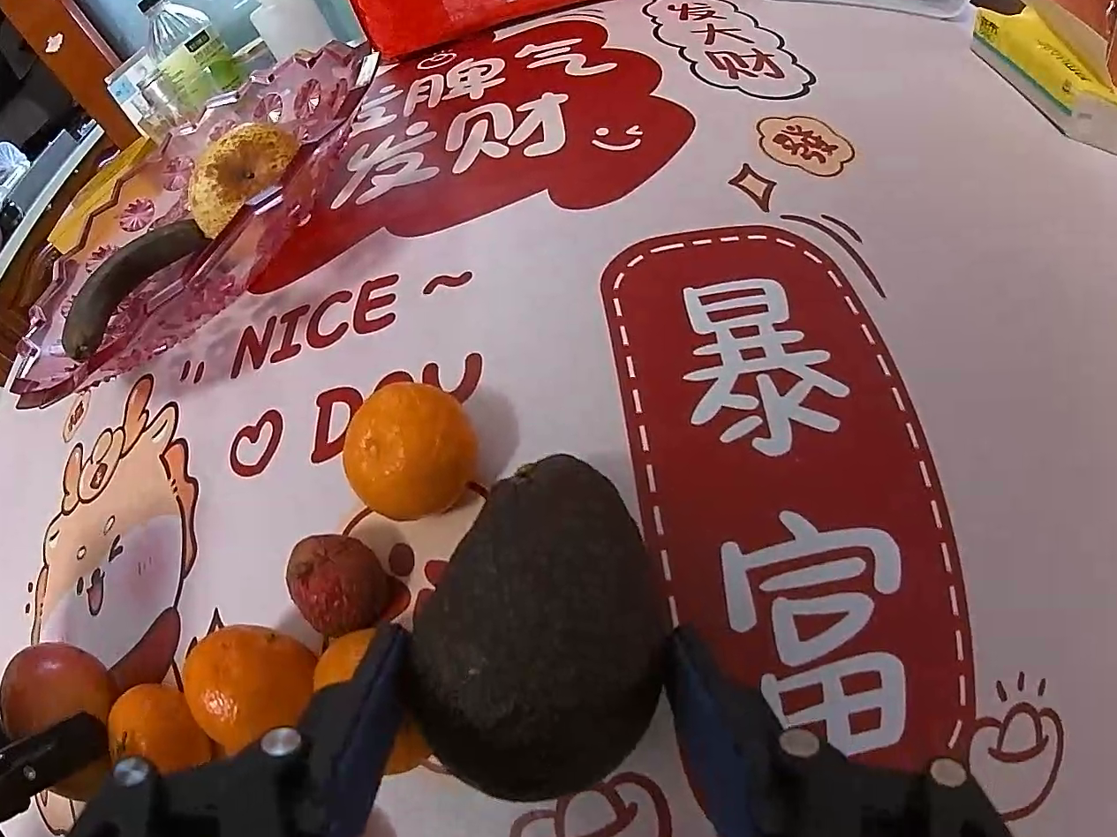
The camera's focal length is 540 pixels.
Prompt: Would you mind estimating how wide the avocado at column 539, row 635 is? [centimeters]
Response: 5.3 centimeters

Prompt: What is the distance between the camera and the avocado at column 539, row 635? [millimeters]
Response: 101 millimeters

